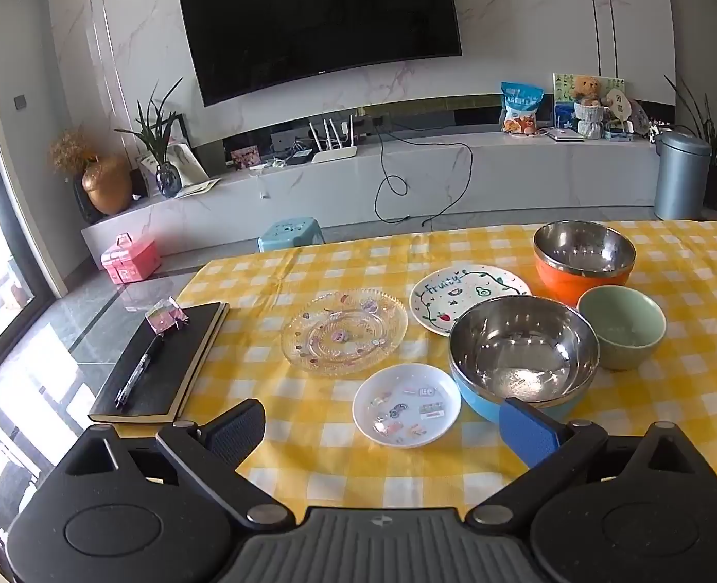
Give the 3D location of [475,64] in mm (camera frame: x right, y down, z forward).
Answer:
(505, -1025, 1445)

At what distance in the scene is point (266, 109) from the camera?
66.42 inches

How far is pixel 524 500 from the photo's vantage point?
0.204ft

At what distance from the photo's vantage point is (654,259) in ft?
1.452

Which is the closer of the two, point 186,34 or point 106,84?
point 186,34

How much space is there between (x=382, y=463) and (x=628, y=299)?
0.976 feet

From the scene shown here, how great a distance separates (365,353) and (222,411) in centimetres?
16.8

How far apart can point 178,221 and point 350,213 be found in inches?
34.97

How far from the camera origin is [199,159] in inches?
74.50

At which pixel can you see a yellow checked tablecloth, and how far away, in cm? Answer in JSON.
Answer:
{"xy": [687, 389], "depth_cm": 26.4}

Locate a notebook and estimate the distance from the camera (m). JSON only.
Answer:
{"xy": [165, 361], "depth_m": 0.429}

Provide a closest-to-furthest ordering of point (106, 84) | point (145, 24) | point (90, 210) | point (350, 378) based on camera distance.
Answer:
point (350, 378) → point (145, 24) → point (106, 84) → point (90, 210)

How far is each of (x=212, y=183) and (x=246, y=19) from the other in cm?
81.4

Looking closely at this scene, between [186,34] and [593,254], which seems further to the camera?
[186,34]

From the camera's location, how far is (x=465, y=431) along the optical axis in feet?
0.995

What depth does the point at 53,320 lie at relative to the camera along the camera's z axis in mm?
1718

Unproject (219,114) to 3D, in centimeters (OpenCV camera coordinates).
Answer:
(-71.1, -89.9, 171.5)

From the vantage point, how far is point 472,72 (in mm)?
1472

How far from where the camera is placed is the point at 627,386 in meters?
0.293

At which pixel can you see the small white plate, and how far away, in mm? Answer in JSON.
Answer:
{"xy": [406, 405], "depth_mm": 339}
